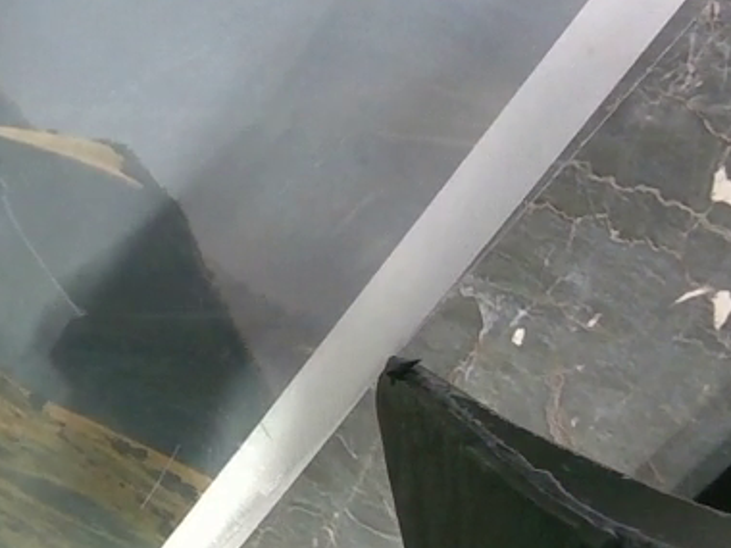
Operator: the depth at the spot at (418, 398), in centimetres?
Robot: ~13.0 cm
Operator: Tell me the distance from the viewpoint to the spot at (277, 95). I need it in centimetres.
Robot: ~17.3 cm
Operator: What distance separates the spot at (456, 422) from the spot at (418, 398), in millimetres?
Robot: ~16 mm
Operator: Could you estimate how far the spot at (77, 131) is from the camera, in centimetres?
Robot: ~16.8 cm
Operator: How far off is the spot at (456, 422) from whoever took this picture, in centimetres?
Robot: ~11.5 cm
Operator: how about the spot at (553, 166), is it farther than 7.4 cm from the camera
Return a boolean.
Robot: true
